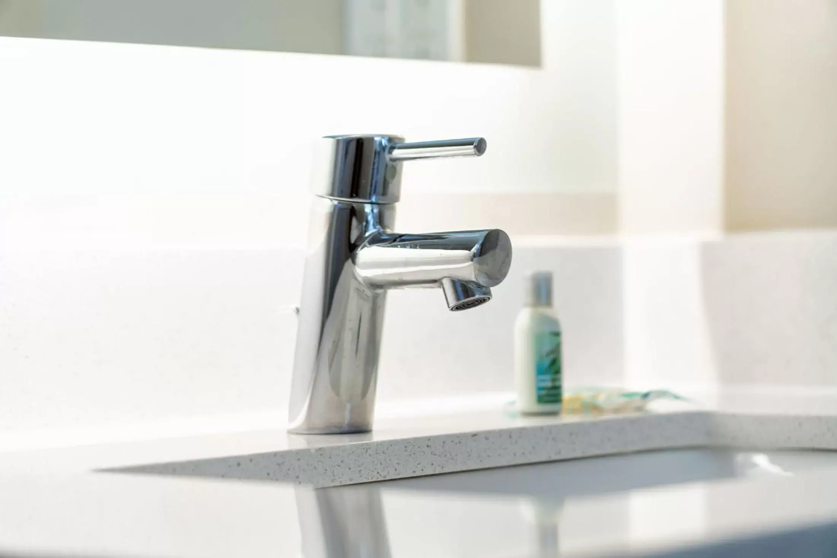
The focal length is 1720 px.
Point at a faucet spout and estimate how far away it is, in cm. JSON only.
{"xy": [434, 258], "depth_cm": 92.7}
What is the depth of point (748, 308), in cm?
115.9
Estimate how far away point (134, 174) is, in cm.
102.9
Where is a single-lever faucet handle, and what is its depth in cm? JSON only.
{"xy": [437, 149], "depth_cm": 94.0}
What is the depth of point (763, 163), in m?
1.153
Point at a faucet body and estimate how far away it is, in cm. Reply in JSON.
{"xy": [369, 274], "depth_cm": 96.5}
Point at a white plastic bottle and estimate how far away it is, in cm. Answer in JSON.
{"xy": [538, 350], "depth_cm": 105.3}
